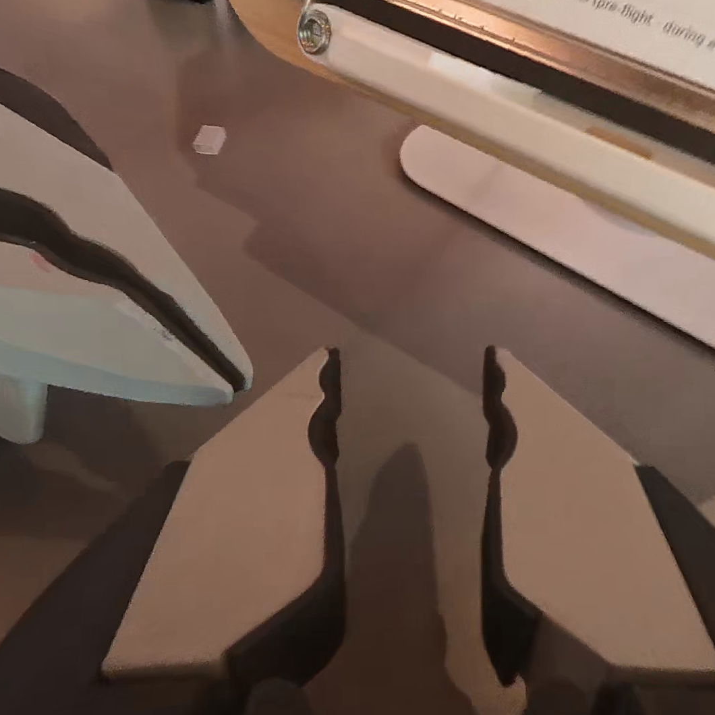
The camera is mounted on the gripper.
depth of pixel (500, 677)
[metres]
Maybe 0.145 m.
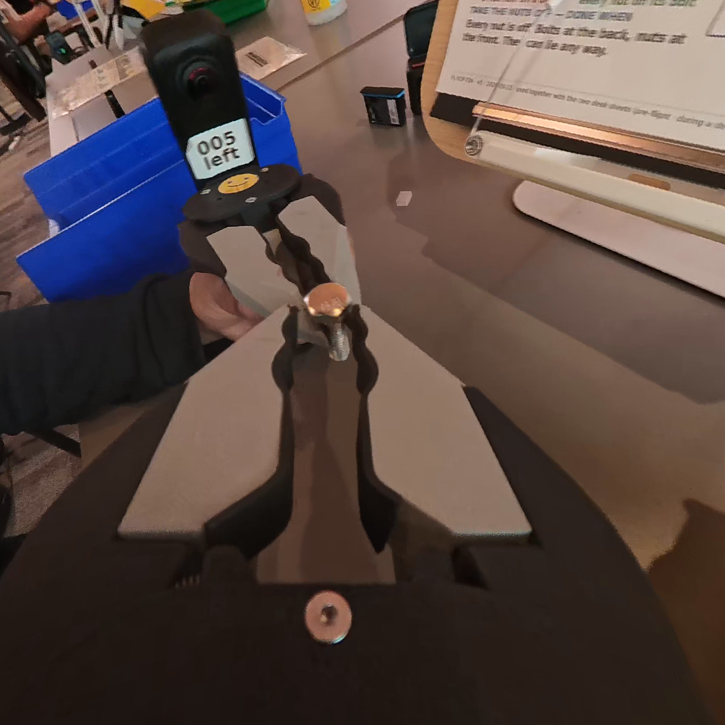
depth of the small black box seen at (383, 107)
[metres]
Maybe 0.456 m.
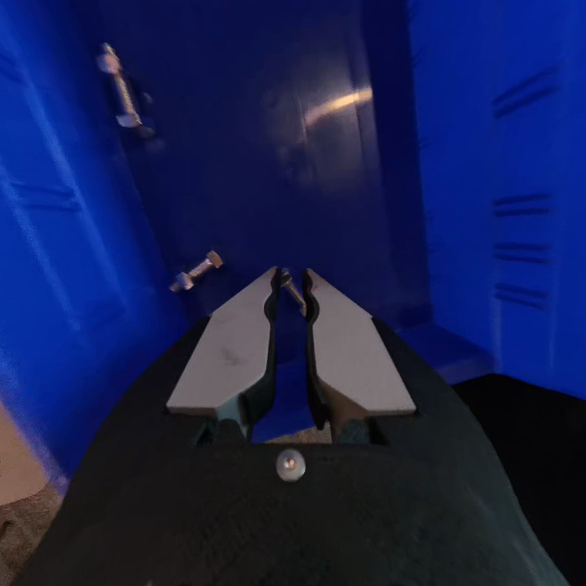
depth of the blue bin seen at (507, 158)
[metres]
Maybe 0.118 m.
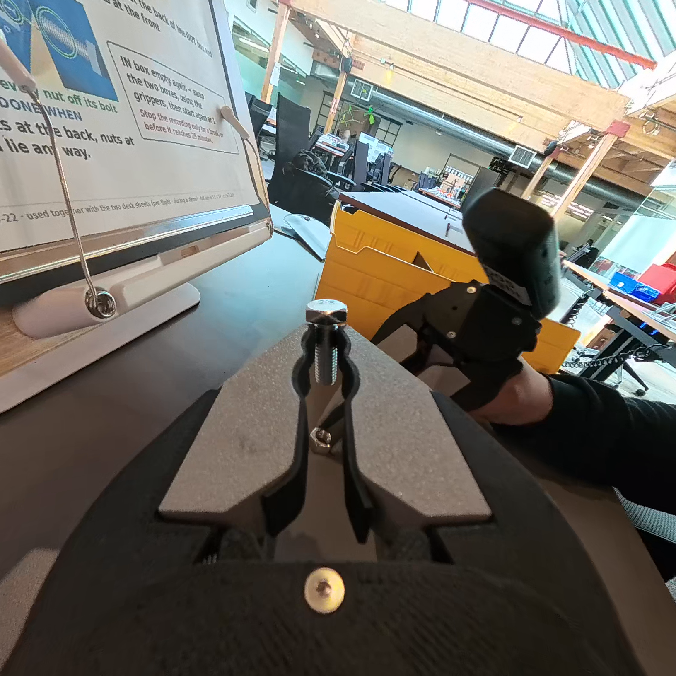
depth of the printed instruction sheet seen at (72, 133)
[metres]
Maybe 0.140 m.
